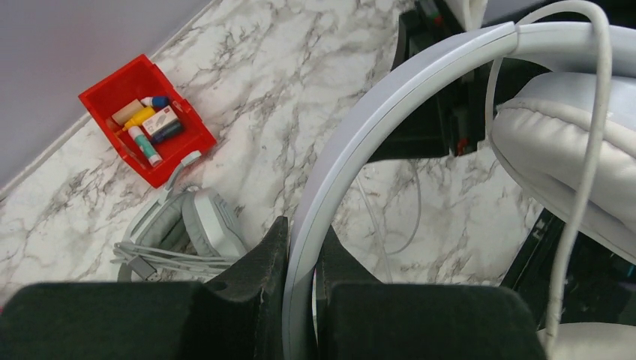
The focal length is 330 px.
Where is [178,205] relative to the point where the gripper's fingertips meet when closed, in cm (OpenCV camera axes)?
(-18.2, 1.0, 27.9)

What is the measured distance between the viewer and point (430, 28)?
198mm

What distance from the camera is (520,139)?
108 millimetres

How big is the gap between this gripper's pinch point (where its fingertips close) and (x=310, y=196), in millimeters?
58

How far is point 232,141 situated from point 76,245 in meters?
0.293

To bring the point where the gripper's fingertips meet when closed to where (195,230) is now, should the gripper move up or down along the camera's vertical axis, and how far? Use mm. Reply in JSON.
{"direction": "down", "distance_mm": 40}

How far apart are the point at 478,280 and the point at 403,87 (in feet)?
1.551

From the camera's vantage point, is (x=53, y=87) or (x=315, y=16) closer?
(x=53, y=87)

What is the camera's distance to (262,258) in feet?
0.309

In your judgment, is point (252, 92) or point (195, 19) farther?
point (195, 19)

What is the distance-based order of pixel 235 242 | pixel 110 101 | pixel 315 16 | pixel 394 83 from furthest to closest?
pixel 315 16
pixel 110 101
pixel 235 242
pixel 394 83

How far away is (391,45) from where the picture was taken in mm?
604

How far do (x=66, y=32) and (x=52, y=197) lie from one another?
10.27 inches

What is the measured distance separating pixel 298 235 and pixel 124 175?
1.803ft

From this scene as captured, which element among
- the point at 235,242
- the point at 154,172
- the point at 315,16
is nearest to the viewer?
the point at 235,242

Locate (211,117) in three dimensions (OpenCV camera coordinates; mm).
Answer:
(-191, -116, 567)

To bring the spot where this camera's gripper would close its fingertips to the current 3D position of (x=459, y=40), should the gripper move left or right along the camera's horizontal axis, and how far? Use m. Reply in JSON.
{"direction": "right", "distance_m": 0.045}

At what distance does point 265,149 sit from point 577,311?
1.712 ft

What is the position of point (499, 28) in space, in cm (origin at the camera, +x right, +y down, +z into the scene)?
(4.6, -4.0, 8.3)

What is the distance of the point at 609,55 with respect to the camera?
0.279ft

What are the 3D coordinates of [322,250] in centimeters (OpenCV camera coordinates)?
(0.1, 2.1, 10.1)

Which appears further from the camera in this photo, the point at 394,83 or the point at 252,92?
the point at 252,92

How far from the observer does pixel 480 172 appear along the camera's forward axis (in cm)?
52.3

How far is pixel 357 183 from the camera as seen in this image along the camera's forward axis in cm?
52.2

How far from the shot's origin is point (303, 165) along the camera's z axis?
0.534m

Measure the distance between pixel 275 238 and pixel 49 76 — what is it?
58.9 centimetres

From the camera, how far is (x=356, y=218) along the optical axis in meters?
0.505
